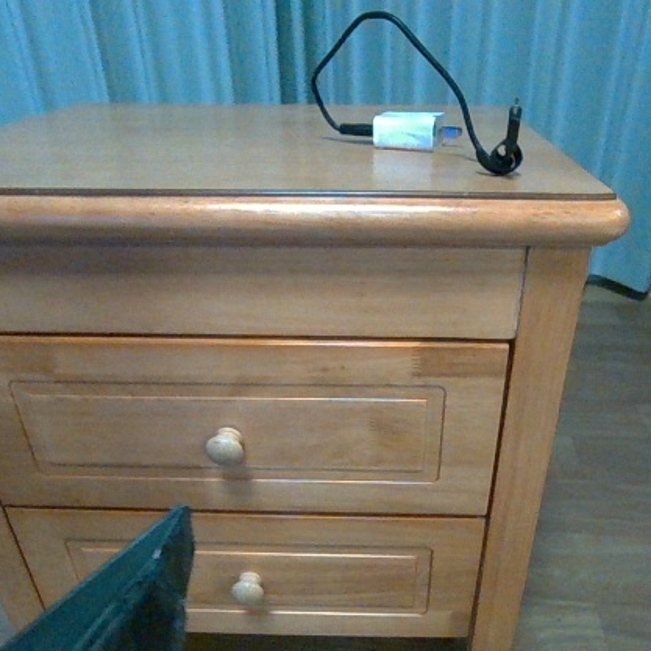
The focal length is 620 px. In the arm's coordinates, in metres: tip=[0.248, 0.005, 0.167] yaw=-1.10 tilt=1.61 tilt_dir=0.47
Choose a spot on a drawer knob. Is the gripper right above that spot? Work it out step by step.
Drawer knob: at (224, 448)
Spot straight below the gripper: below the image
Error right in the image ≈ -0.109 m
Error up in the image ≈ 0.277 m
Image right, in the arm's axes = (cos(yaw), sin(yaw)) = (cos(-1.10), sin(-1.10)) = (0.454, -0.891)
Image up, in the arm's axes = (-sin(yaw), cos(yaw)) = (0.891, 0.454)
Move = error right × image right + error up × image up = -0.109 × (0.454, -0.891) + 0.277 × (0.891, 0.454) = (0.197, 0.223) m
New position = tip + move = (0.248, 0.005) + (0.197, 0.223) = (0.445, 0.228) m
Distance to move = √(0.197² + 0.223²) = 0.298 m
Lined up (within 0.02 m)? 0.298 ≥ 0.02, so no
